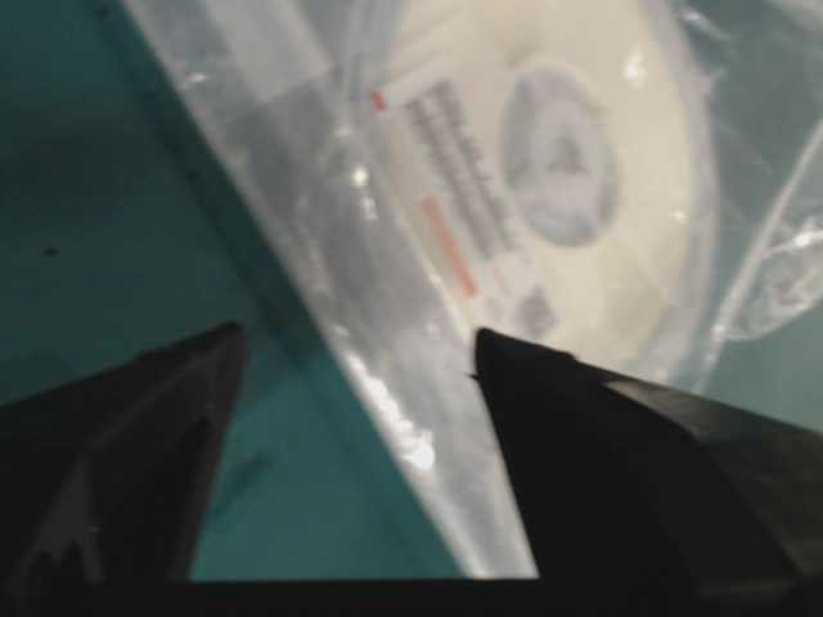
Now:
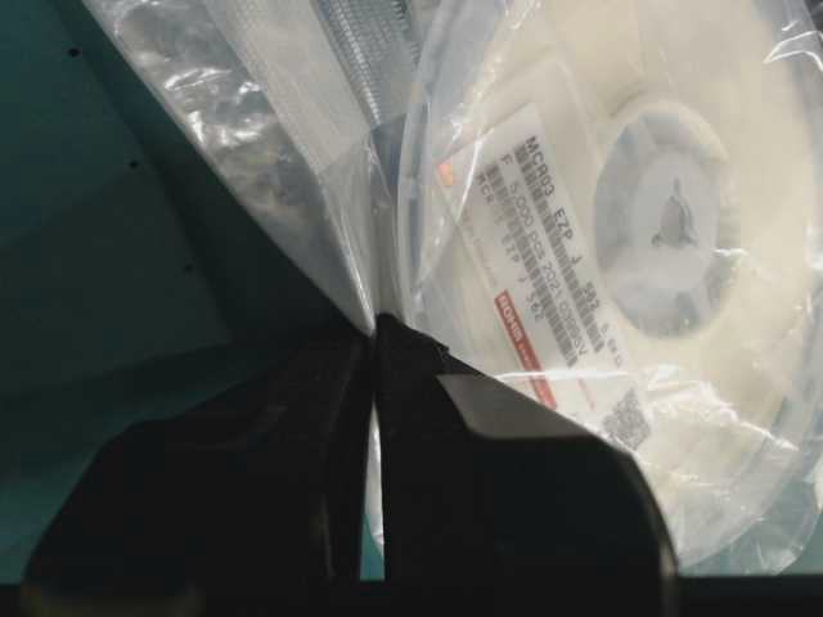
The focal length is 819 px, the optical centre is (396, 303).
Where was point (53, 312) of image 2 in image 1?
[96, 189]
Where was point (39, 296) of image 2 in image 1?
[86, 176]
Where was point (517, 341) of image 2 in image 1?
[434, 236]
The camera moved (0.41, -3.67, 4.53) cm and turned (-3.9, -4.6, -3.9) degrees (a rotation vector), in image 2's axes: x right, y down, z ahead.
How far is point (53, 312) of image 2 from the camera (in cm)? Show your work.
Same point in image 1: (96, 189)
Lens distortion: small
Corrected for the turn = (96, 189) rotated by (3.9, 4.6, 3.9) degrees = (175, 117)
Parallax in y = 117 - 312 = -195 px
Pixels from centre = 117 - 303 = -186 px
Depth = (focal length * move down - pixels from centre * move ahead) / parallax = (819 * (-3.67) - (-186) * 4.53) / (-195) = (-3005.73 - (-842.58)) / (-195) = -2163.15 / (-195) = 11.1 cm
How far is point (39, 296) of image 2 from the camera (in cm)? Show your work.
Same point in image 1: (86, 176)
Lens distortion: small
Corrected for the turn = (86, 176) rotated by (3.9, 4.6, 3.9) degrees = (166, 104)
Parallax in y = 104 - 296 = -192 px
Pixels from centre = 104 - 303 = -199 px
Depth = (focal length * move down - pixels from centre * move ahead) / parallax = (819 * (-3.67) - (-199) * 4.53) / (-192) = (-3005.73 - (-901.47)) / (-192) = -2104.26 / (-192) = 11.0 cm
